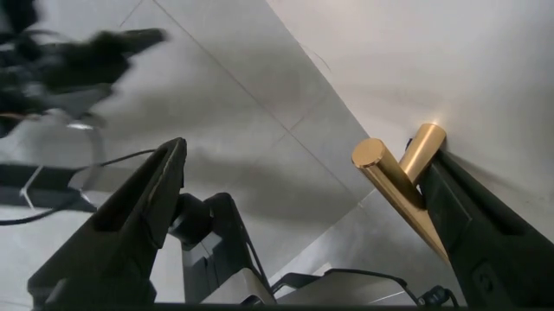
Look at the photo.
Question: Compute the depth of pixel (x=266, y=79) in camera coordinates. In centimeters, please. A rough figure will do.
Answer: 53 centimeters

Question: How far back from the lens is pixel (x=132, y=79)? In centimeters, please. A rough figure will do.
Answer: 49 centimeters

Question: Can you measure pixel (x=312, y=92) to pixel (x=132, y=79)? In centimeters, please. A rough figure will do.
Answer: 33 centimeters

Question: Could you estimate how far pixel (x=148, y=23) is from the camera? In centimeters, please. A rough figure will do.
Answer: 45 centimeters

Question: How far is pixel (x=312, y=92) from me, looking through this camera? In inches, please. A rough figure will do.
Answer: 22 inches

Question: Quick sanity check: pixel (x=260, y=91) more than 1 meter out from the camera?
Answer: no

